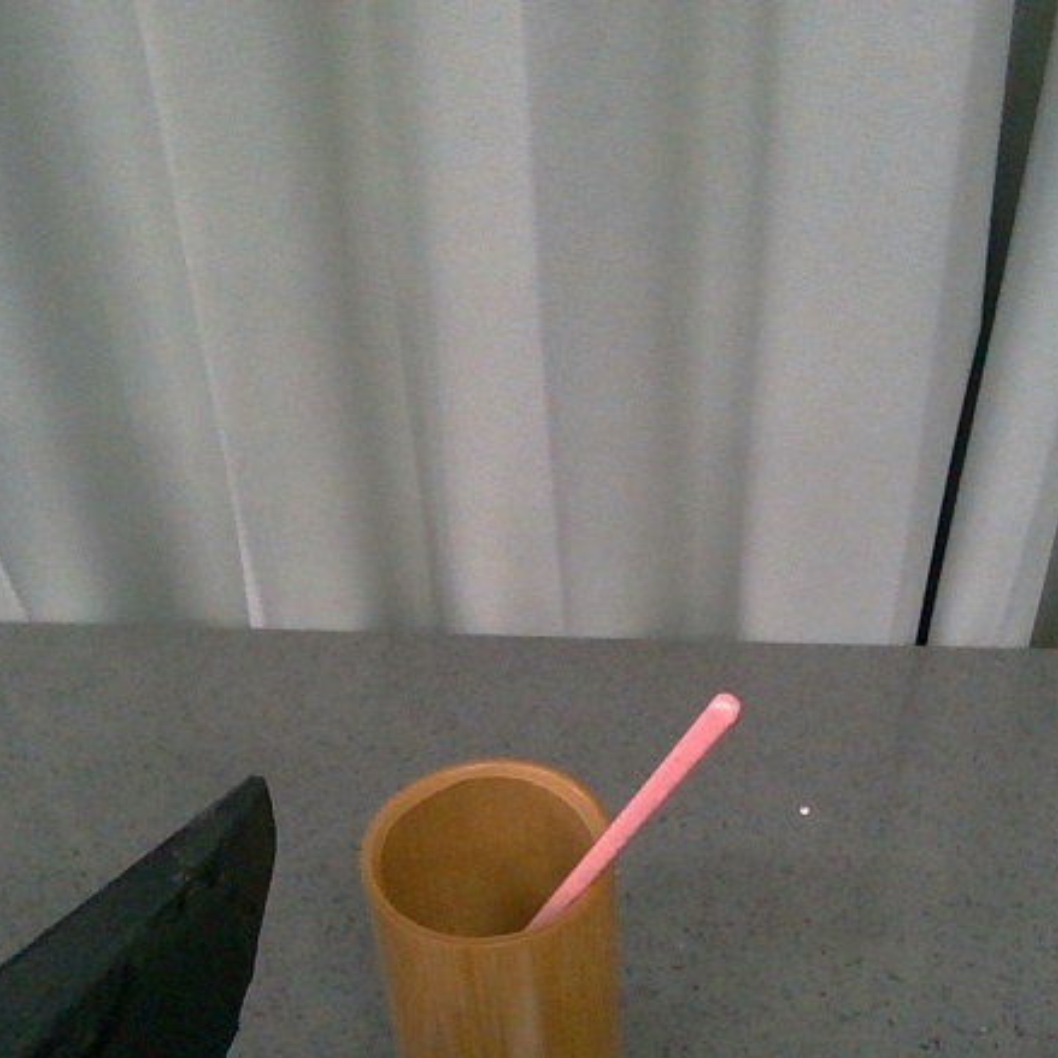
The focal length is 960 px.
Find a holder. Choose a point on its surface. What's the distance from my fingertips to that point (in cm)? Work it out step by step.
Where the fingertips would meet: pixel (648, 806), depth ≈ 10.0 cm
Holder: pixel (495, 965), depth ≈ 27.7 cm
Forward = object depth − fingertip depth = 27.7 − 10.0 = 17.7 cm
Right of the fingertips ≈ -3.0 cm
Down from the fingertips ≈ 8.6 cm
Distance = √(forward² + right² + down²) = √(17.7² + (-3.0)² + 8.6²) = 19.9 cm
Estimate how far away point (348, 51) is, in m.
0.499
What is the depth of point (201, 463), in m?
0.636
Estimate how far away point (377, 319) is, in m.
0.582
